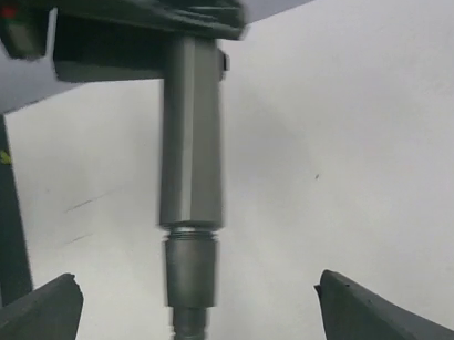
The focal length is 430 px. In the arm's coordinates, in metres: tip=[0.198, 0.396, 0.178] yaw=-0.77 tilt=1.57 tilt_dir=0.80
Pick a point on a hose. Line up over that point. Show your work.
Hose: at (187, 320)
Spot straight below the gripper: (210, 303)
Error right in the picture ≈ -0.009 m
Error up in the picture ≈ -0.005 m
Picture right, in the arm's axes = (cos(yaw), sin(yaw)) = (cos(-0.77), sin(-0.77)) = (0.718, -0.696)
Picture up, in the arm's axes = (-sin(yaw), cos(yaw)) = (0.696, 0.718)
Move = error right × picture right + error up × picture up = -0.009 × (0.718, -0.696) + (-0.005) × (0.696, 0.718) = (-0.010, 0.003) m
Target = tip + move = (0.198, 0.396) + (-0.010, 0.003) = (0.188, 0.399) m
Length of the move = √((-0.010)² + 0.003²) = 0.010 m
Lined up to begin with (within 0.02 m)? 0.010 < 0.02, so yes
